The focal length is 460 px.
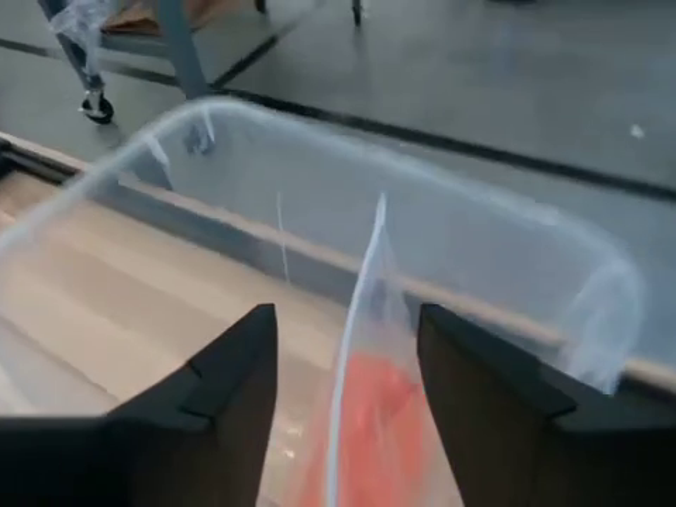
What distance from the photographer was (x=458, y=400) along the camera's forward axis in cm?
8.7

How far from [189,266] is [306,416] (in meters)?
0.168

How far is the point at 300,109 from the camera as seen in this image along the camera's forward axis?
5.738 feet

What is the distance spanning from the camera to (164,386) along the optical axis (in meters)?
0.065

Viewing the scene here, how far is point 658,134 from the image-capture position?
1.463 meters

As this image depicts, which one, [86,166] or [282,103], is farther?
[282,103]

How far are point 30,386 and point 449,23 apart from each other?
2.181m

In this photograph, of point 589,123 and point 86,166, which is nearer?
point 86,166

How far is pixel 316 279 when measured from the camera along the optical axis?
36.0 centimetres

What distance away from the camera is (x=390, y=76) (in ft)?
5.982

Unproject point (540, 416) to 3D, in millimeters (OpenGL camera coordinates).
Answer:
(27, -22, -63)

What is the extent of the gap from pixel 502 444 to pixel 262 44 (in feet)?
7.600

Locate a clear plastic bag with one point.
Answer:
(369, 302)

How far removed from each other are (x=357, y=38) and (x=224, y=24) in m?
0.733

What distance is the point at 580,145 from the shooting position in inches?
57.51

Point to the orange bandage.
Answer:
[376,406]

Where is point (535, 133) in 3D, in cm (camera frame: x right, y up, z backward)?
(63.7, 39.0, -152.0)

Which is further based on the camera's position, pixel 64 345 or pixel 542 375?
pixel 64 345

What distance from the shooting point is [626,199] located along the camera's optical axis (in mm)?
1311
